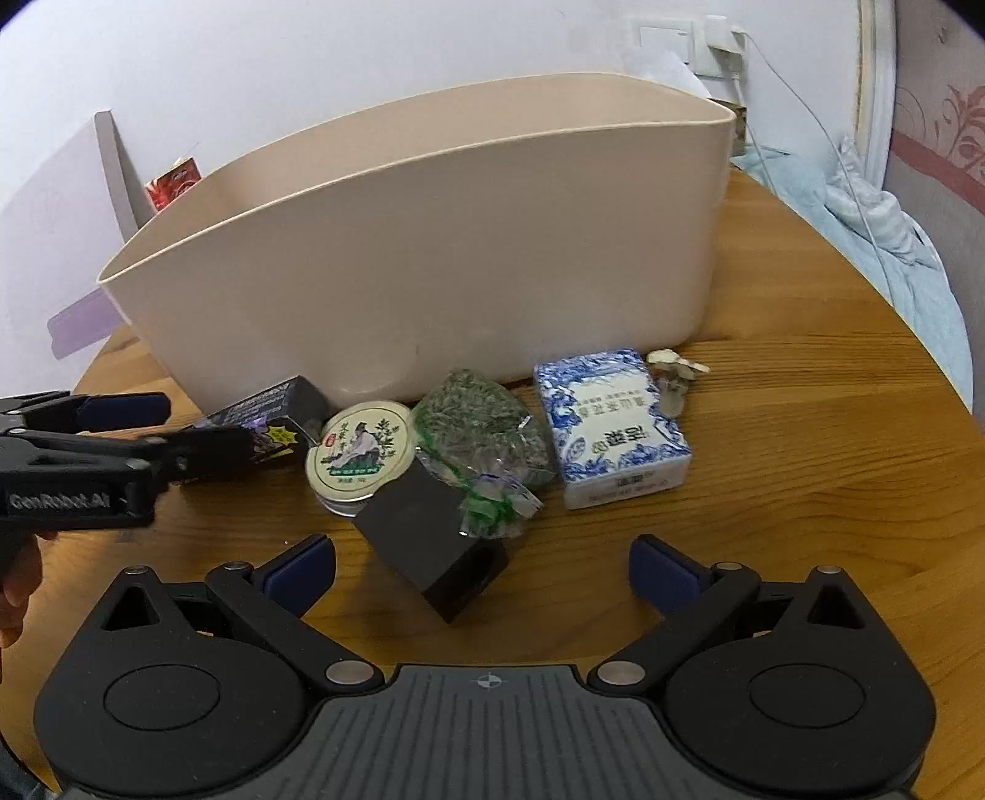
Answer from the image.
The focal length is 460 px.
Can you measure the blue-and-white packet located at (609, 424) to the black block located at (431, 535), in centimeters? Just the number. 7.6
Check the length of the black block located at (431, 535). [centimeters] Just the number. 4.9
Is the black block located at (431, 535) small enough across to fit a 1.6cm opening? No.
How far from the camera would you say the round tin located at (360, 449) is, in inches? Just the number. 7.1
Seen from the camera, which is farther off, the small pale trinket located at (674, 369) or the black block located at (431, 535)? small pale trinket
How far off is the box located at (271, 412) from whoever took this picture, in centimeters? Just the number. 17.1
